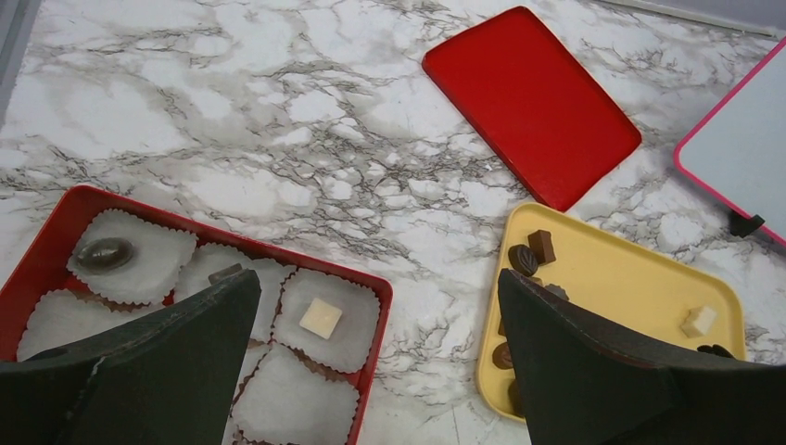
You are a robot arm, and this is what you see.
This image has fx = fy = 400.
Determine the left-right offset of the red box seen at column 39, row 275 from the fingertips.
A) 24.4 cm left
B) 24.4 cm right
A)
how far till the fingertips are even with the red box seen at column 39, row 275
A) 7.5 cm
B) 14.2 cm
A)
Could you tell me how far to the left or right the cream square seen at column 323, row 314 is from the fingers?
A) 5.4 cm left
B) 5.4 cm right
A)
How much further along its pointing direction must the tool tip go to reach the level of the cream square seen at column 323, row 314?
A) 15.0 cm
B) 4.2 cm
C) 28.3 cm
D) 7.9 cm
D)
